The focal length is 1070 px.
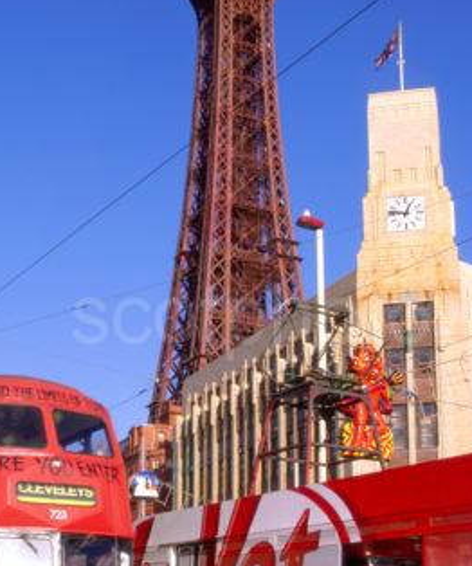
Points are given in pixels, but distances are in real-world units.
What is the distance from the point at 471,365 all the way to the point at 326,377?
786 inches

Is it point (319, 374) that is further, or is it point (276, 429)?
point (276, 429)

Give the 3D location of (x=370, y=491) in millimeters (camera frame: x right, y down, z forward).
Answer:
(1735, 2691, 13744)

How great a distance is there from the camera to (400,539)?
13.1 meters

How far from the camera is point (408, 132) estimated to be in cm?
4864

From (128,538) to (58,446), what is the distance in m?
1.56

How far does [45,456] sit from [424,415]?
32122mm

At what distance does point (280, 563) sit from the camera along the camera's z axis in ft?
50.4

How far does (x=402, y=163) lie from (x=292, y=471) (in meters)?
15.0

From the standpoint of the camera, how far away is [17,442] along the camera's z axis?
1396cm

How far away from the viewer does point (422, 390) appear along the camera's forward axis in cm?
4447

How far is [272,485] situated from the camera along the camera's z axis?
4963 cm

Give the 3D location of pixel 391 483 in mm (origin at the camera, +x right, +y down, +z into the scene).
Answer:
(1959, 2526, 13364)

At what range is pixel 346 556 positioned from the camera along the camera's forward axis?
14058 millimetres

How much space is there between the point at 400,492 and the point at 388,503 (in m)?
0.28

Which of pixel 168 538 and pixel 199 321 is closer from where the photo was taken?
pixel 168 538

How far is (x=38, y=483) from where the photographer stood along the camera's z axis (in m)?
13.7

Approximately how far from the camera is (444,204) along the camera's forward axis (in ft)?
153

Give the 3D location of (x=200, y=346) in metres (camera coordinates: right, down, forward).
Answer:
(-2.47, 4.52, 75.43)

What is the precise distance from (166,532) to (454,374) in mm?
27124

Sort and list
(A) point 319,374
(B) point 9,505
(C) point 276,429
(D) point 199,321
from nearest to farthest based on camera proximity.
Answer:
1. (B) point 9,505
2. (A) point 319,374
3. (C) point 276,429
4. (D) point 199,321

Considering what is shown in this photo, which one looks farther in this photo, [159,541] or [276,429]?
[276,429]

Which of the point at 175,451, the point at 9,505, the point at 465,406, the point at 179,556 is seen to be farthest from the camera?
the point at 175,451
